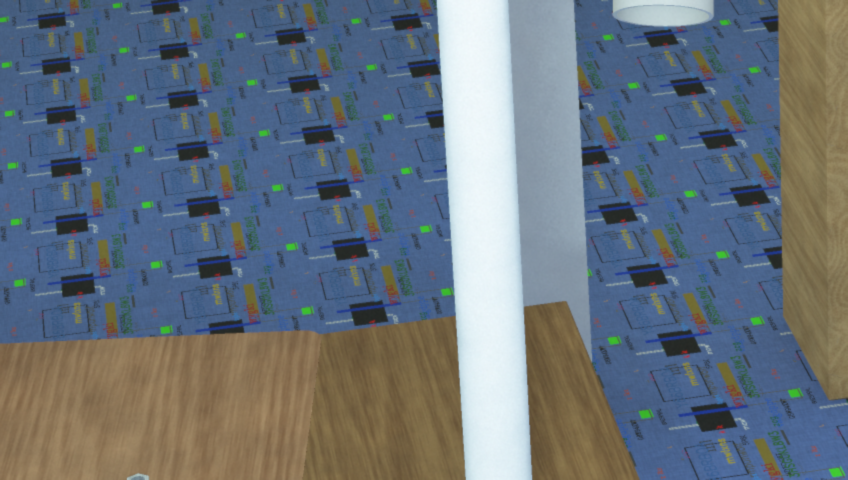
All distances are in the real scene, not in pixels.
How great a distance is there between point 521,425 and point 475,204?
14.8 centimetres

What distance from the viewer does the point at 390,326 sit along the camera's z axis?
7.864ft

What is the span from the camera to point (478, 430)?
67.78 inches

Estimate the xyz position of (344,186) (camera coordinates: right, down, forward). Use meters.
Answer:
(-0.116, -0.078, 4.303)

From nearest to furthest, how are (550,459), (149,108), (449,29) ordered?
(449,29) < (550,459) < (149,108)

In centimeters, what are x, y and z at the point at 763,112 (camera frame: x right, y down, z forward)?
(51.1, -19.2, 442.3)

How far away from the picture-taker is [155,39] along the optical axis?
4.832 m

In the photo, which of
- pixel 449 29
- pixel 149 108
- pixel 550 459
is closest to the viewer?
pixel 449 29

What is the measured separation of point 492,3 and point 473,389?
0.787 ft

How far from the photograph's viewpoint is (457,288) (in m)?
1.691

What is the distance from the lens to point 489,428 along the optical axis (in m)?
1.718

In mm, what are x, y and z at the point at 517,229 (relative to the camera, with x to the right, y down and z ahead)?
(53, -6, 1677)

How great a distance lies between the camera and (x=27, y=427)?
229.4cm

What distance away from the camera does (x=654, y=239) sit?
408.8cm

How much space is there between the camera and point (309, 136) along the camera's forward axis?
14.639 feet

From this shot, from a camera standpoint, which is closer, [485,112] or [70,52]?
[485,112]

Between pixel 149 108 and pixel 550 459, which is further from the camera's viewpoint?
pixel 149 108

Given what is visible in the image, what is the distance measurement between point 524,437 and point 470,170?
0.179 m

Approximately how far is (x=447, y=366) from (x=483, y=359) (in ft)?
2.083

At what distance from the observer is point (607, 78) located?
4.571 metres

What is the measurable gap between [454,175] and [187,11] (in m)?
3.315

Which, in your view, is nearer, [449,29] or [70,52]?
[449,29]

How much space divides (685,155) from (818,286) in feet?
2.307
